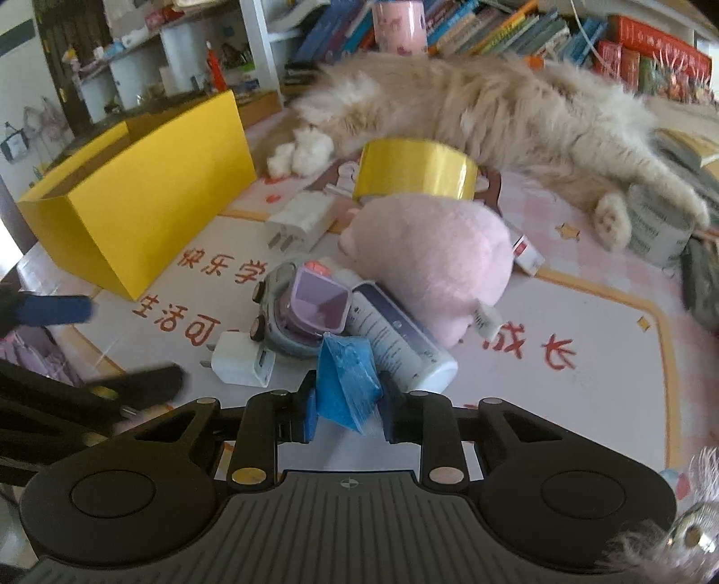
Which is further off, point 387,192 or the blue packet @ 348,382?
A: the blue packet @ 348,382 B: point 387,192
B
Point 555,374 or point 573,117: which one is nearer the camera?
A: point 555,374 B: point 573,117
A
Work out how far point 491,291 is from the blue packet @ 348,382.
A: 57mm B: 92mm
B
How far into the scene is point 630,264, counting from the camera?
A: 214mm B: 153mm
A
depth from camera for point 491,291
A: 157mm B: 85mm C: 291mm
A
